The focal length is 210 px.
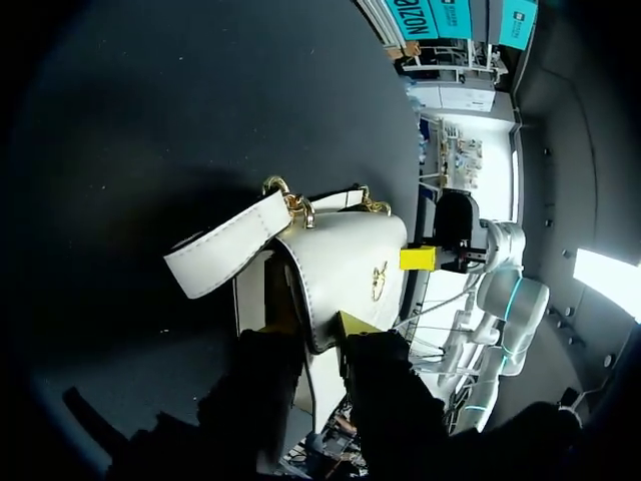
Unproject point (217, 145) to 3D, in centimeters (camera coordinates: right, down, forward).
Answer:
(-5.4, -4.9, 9.5)

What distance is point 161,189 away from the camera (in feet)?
0.244

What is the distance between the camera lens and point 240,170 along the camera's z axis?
0.111 metres

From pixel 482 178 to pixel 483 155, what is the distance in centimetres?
52.3

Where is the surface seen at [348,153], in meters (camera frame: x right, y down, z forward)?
(0.030, -0.091, 0.214)

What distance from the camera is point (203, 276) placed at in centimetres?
6.3

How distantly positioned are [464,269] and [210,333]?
0.305 meters

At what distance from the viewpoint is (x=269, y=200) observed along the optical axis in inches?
3.52

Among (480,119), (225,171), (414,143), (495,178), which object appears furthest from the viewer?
(495,178)

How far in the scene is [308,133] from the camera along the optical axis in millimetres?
155

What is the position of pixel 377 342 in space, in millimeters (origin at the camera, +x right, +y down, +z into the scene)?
(25, 44, 81)

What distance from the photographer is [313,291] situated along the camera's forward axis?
0.320ft

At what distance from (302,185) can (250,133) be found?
0.197ft

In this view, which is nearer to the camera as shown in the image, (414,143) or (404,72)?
(414,143)

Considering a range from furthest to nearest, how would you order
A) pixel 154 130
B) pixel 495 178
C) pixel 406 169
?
1. pixel 495 178
2. pixel 406 169
3. pixel 154 130

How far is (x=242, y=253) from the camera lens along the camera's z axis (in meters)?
0.077

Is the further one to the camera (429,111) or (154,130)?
(429,111)

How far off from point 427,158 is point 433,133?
0.603m

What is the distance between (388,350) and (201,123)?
5.37 inches

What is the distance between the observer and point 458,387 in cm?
252.9

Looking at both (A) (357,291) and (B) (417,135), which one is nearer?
(A) (357,291)

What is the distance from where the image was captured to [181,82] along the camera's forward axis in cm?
6.6

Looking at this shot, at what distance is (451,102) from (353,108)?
13.641ft
